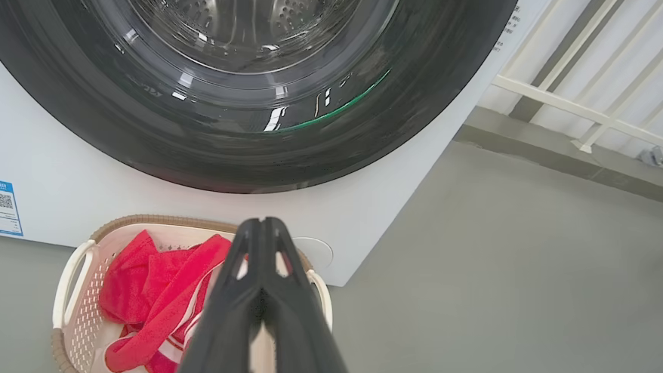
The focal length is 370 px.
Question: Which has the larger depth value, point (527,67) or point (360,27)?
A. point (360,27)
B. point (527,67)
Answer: B. point (527,67)

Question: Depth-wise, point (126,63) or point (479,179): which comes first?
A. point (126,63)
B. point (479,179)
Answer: A. point (126,63)

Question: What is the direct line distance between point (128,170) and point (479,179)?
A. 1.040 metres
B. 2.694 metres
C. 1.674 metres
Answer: A. 1.040 metres

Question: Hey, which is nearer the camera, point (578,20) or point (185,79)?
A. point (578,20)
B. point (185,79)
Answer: B. point (185,79)

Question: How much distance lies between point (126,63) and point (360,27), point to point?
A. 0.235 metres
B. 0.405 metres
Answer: A. 0.235 metres

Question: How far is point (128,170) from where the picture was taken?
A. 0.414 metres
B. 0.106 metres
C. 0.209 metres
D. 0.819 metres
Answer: A. 0.414 metres

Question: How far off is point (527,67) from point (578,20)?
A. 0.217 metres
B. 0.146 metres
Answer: A. 0.217 metres

